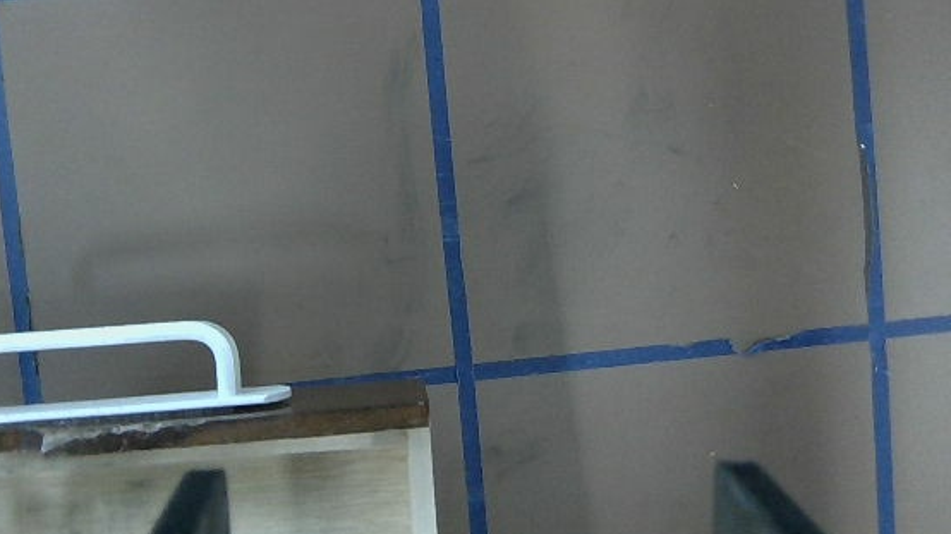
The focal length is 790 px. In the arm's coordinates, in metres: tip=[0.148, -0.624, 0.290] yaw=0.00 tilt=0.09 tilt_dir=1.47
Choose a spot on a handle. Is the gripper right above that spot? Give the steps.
Handle: pixel (227, 394)
Going straight down, the gripper lands at: (424, 290)
Error right in the picture ~ -0.083 m
Error up in the picture ~ -0.023 m
Picture right, in the arm's axes = (cos(yaw), sin(yaw)) = (cos(0.00), sin(0.00)) = (1.000, 0.000)
Picture up, in the arm's axes = (-sin(yaw), cos(yaw)) = (0.000, 1.000)
Move = error right * picture right + error up * picture up = -0.083 * (1.000, 0.000) + (-0.023) * (0.000, 1.000) = (-0.083, -0.023) m
Goal = tip + move = (0.148, -0.624) + (-0.083, -0.023) = (0.065, -0.647) m
Length of the move = sqrt((-0.083)**2 + (-0.023)**2) = 0.086 m
Lined up (within 0.02 m)? 0.086 >= 0.02, so no
